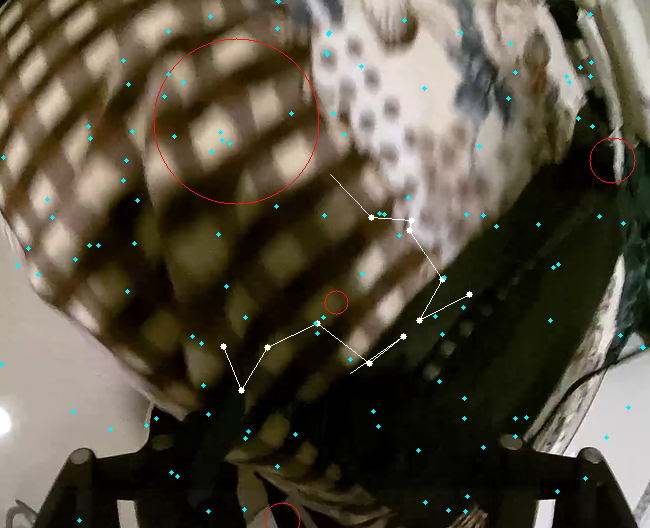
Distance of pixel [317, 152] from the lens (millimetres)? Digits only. 125
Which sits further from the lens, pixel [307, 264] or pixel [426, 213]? pixel [426, 213]
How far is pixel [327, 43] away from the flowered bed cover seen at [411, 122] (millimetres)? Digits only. 61
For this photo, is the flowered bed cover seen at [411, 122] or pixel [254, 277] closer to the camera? pixel [254, 277]
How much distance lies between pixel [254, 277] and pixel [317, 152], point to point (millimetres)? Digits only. 58
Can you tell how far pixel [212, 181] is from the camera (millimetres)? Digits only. 107
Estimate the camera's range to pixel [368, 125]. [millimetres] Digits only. 136
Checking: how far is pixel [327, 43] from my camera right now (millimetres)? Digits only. 119
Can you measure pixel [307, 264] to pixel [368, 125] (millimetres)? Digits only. 72
